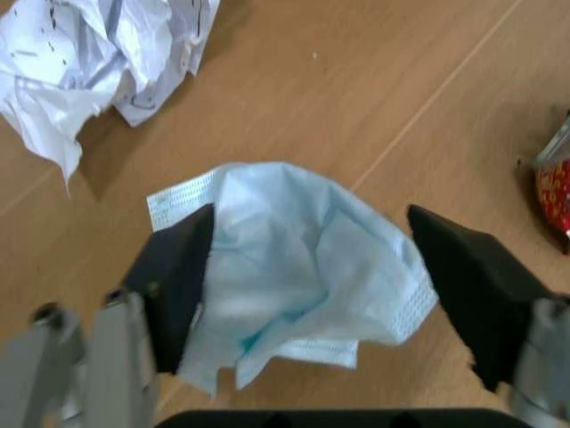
Prompt: Tell me how far into the scene the spot at pixel column 121, row 349 sits, measured from the camera. (Unit: cm)
Response: 6.5 cm

Prompt: Depth of the spot at pixel column 152, row 83 minus depth of the spot at pixel column 525, row 381 (cm)?
Response: 10.4 cm

Prompt: From the camera's viewpoint, is the spot at pixel column 329, row 119 closer in than the spot at pixel column 298, row 271?
Response: no

Prompt: Camera distance of the spot at pixel column 480, row 335 (cm)?
Response: 8.8 cm

Prompt: How far back from the lens is the spot at pixel column 541, row 52 (cm)?
Response: 19.2 cm

Prompt: I'd like to know the distance between the spot at pixel column 152, row 83 and the spot at pixel column 329, row 119. (Unit: cm)
Response: 11.3 cm

